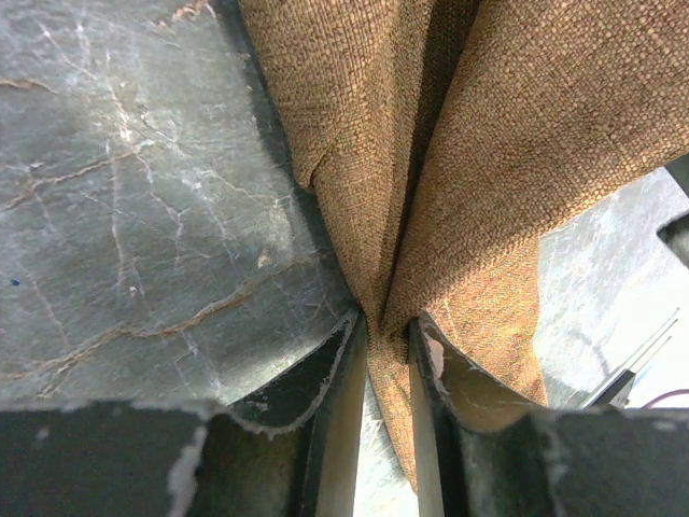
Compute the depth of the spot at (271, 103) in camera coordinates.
Roughly 10.7 cm from the viewpoint.
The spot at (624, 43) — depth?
I'd estimate 8.2 cm.
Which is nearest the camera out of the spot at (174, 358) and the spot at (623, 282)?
Closer: the spot at (174, 358)
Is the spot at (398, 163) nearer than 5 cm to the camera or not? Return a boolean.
False
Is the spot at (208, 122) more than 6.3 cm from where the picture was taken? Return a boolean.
True
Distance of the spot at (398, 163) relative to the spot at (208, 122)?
Estimated: 4.6 cm.
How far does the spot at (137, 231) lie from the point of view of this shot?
That's 9.8 cm.
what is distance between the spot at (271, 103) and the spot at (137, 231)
Looks like 4.0 cm.
